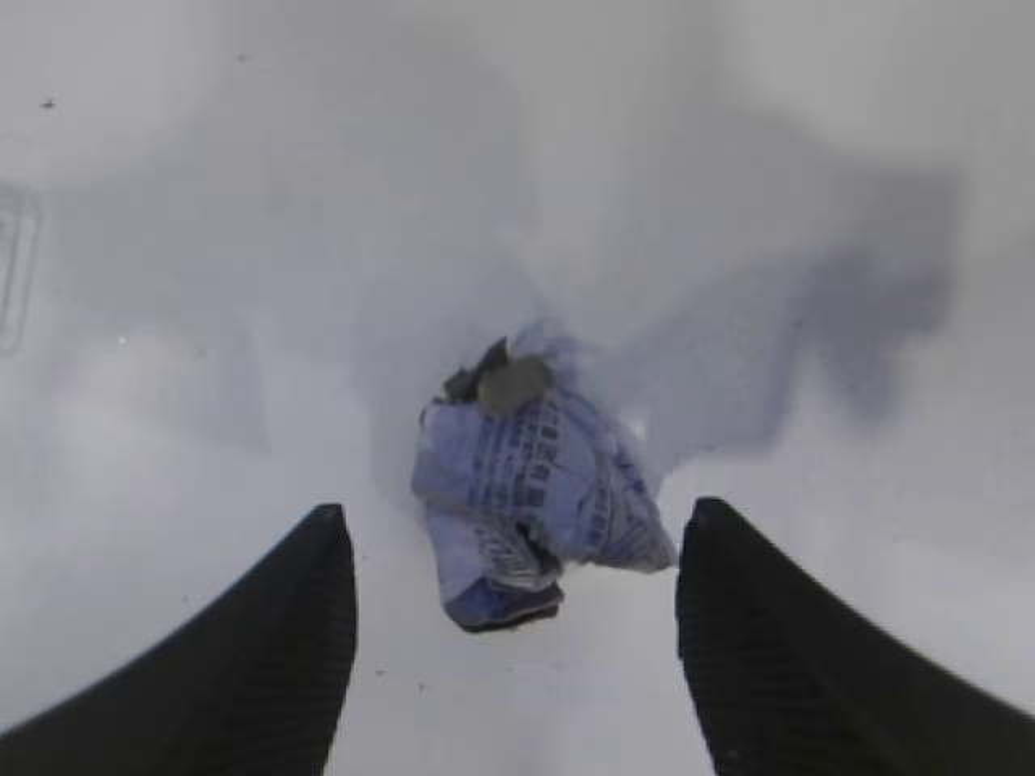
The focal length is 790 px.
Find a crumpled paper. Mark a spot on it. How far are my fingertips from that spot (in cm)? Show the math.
Where the fingertips would meet: at (512, 523), depth ≈ 12.1 cm
Crumpled paper: at (536, 487), depth ≈ 12.2 cm
Forward = object depth - fingertip depth = 12.2 - 12.1 = 0.1 cm
Right of the fingertips ≈ 0.4 cm
Down from the fingertips ≈ -0.5 cm
Distance = √(forward² + right² + down²) = √(0.1² + 0.4² + (-0.5)²) = 0.6 cm
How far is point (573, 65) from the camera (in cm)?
12.9
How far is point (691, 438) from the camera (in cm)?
14.5
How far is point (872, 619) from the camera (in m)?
0.154
